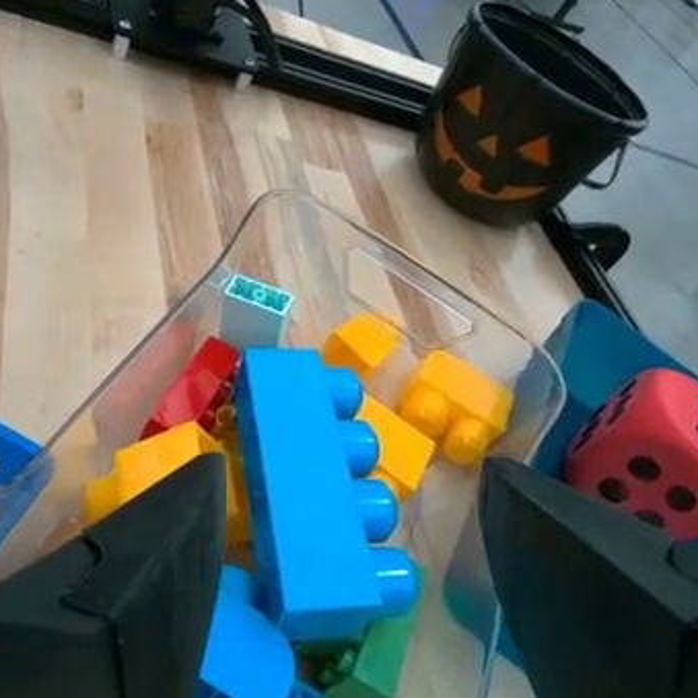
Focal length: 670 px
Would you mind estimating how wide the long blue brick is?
approx. 5.9 cm

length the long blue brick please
approx. 12.9 cm

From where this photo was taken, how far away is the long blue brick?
approx. 27.1 cm

